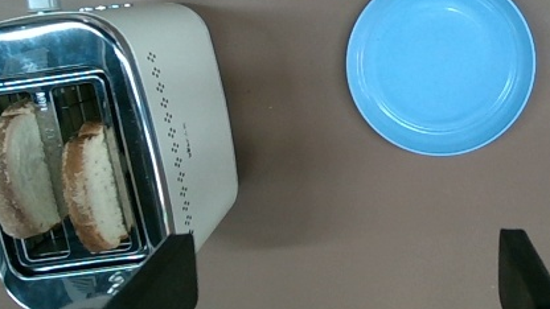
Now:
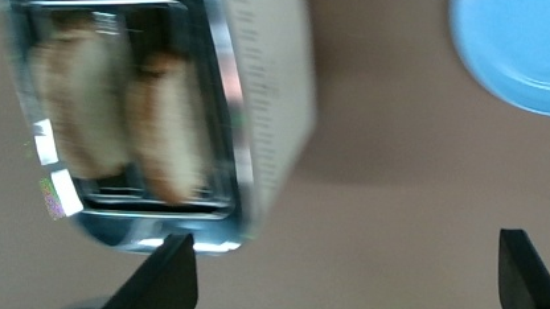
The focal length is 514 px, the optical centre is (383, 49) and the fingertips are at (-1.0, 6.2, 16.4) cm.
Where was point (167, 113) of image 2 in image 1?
[90, 167]
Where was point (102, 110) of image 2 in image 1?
[35, 175]
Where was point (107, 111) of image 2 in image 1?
[40, 176]
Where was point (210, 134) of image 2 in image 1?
[129, 189]
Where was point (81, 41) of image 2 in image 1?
[17, 116]
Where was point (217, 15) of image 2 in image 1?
[132, 85]
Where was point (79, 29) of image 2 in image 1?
[18, 108]
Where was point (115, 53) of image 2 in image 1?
[47, 126]
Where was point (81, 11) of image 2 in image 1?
[20, 94]
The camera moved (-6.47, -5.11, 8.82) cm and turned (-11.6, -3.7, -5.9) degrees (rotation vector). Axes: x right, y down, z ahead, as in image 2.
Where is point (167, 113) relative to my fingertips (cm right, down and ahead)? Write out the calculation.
Same point in image 1: (90, 167)
Lens distortion: small
Corrected for the turn = (90, 167) rotated by (11.6, 3.7, 5.9) degrees = (133, 32)
Parallax in y = 32 - 113 = -81 px
Pixels from centre = 32 - 49 = -17 px
Depth = (focal length * move down - pixels from centre * move ahead) / parallax = (514 * (-5.11) - (-17) * 8.82) / (-81) = (-2626.54 - (-149.94)) / (-81) = -2476.6 / (-81) = 30.6 cm
Right of the camera ≈ -13.0 cm
Down from the camera ≈ 3.9 cm
Offset = (right, down, depth) - fingertips = (-13.0, 3.9, 30.6) - (-1.0, 6.2, 16.4) = (-12.0, -2.3, 14.2) cm
Between the fingers? no
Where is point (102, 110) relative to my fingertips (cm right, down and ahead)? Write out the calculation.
Same point in image 1: (35, 175)
Lens distortion: small
Corrected for the turn = (35, 175) rotated by (11.6, 3.7, 5.9) degrees = (83, 34)
Parallax in y = 34 - 110 = -76 px
Pixels from centre = 34 - 49 = -15 px
Depth = (focal length * move down - pixels from centre * move ahead) / parallax = (514 * (-5.11) - (-15) * 8.82) / (-76) = (-2626.54 - (-132.3)) / (-76) = -2494.24 / (-76) = 32.8 cm
Right of the camera ≈ -18.1 cm
Down from the camera ≈ 4.0 cm
Offset = (right, down, depth) - fingertips = (-18.1, 4.0, 32.8) - (-1.0, 6.2, 16.4) = (-17.1, -2.2, 16.4) cm
Between the fingers? no
